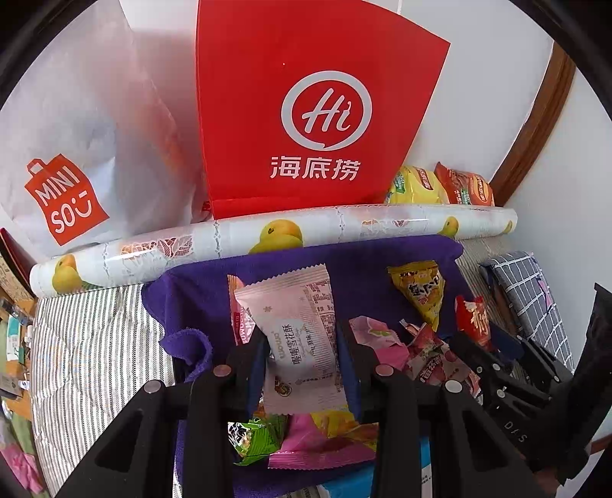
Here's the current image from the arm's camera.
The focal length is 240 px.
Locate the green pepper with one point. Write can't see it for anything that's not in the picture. can't see it
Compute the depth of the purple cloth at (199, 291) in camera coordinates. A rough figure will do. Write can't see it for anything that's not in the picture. Approximately 20 cm
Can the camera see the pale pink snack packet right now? Yes
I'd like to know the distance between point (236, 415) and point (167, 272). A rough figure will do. Approximately 17 cm
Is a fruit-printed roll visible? Yes
